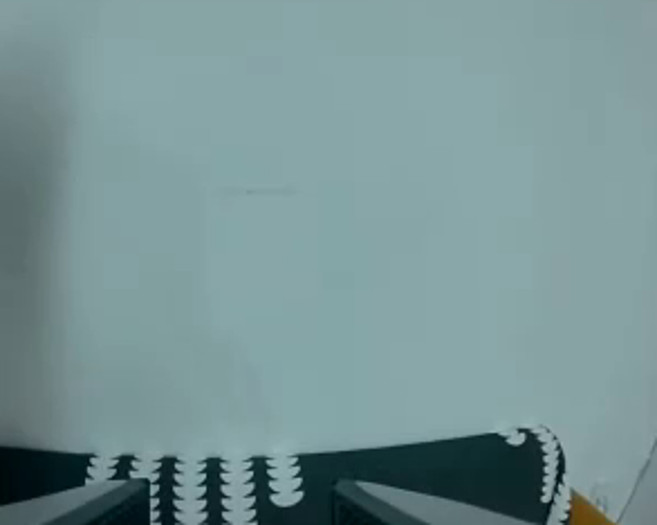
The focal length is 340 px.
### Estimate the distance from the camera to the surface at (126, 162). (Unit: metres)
Around 0.369 m

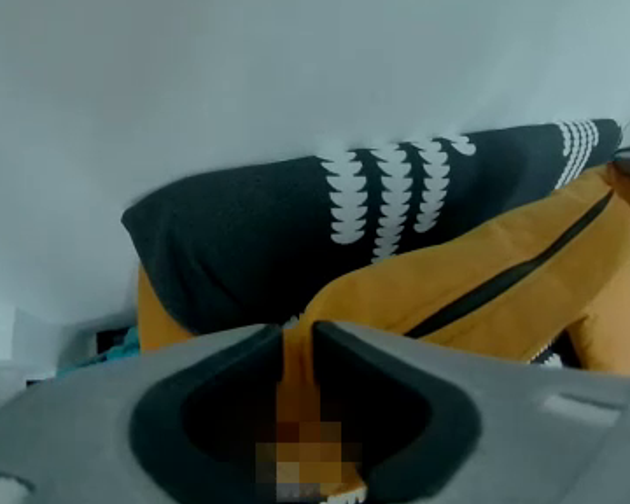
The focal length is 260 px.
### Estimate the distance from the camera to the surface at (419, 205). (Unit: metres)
Around 0.330 m

